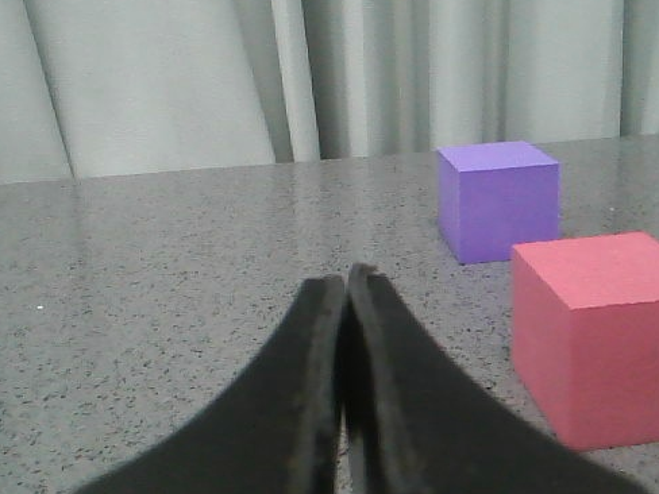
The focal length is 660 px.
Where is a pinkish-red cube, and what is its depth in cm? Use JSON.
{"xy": [621, 327], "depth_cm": 23.5}
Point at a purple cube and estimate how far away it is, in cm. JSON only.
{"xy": [498, 189], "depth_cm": 39.5}
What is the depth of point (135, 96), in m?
0.645
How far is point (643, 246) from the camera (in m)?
0.275
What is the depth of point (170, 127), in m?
0.653
